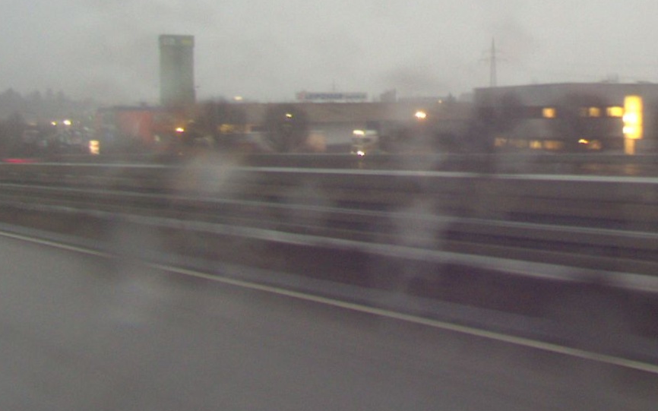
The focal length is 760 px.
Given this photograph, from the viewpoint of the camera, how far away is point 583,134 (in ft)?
172

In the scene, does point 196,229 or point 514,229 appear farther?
point 196,229

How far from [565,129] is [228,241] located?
46.8m

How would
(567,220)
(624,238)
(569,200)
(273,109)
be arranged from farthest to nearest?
(273,109) > (567,220) > (569,200) > (624,238)

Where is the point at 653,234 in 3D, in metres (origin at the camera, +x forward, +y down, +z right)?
(6.13, 0.26, 2.74)

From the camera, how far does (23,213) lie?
17836 millimetres

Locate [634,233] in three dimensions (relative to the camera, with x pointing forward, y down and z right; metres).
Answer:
(6.24, 0.25, 2.63)

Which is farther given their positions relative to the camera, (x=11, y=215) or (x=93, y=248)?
(x=11, y=215)

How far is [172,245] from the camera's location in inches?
443

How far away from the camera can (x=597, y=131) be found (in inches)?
2048

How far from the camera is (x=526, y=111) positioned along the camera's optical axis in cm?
5865

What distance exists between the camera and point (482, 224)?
7.00 meters

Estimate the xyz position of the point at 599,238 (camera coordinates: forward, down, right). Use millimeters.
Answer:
(6059, 284, 2240)

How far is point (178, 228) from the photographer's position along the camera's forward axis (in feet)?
46.3

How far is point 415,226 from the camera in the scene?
7654 mm

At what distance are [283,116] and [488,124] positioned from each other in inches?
1013

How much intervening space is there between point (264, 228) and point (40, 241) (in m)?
4.97

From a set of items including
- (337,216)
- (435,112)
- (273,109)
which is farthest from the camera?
(273,109)

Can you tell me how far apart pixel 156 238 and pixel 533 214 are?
20.5 feet

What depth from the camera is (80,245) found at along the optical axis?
12808mm

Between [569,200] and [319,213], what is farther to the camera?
[319,213]

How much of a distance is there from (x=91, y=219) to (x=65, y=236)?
178 cm

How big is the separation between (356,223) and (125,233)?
5972mm
